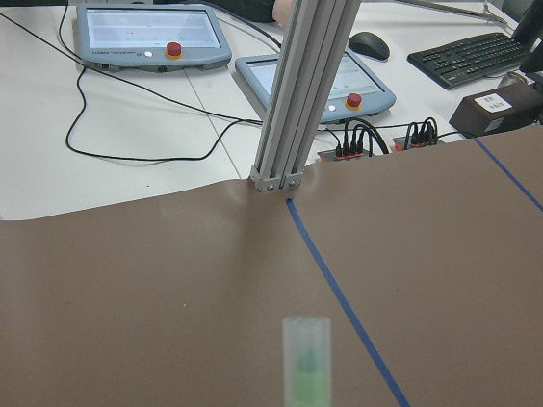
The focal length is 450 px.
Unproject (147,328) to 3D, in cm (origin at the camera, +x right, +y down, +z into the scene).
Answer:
(-12.3, 12.5, 44.7)

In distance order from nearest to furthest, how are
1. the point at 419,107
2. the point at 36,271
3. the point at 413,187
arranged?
the point at 36,271
the point at 413,187
the point at 419,107

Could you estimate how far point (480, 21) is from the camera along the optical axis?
4.619ft

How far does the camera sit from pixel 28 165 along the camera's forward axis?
68.8 centimetres

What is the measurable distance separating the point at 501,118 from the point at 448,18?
59.3cm

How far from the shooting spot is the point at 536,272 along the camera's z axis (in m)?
0.601

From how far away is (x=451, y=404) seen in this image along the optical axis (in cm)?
45.5

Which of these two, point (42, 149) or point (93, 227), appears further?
point (42, 149)

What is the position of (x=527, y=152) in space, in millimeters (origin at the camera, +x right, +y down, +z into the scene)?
(453, -90, 785)

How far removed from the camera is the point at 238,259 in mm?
520

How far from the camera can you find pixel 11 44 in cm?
87.4

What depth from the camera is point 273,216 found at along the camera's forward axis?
1.884 ft

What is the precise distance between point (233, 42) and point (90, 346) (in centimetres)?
79.9

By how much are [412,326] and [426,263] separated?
100 millimetres

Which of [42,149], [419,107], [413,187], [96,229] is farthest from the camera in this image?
[419,107]

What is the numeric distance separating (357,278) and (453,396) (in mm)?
159

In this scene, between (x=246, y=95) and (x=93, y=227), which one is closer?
(x=93, y=227)

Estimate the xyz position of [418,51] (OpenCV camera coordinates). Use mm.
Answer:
(391, -406, 1185)

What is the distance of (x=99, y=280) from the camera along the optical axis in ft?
1.542

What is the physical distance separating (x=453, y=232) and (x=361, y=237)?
14.3cm

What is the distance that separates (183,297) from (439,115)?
76.6 centimetres

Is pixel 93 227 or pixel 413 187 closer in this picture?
pixel 93 227

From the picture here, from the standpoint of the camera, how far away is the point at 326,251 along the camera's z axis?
21.78 inches
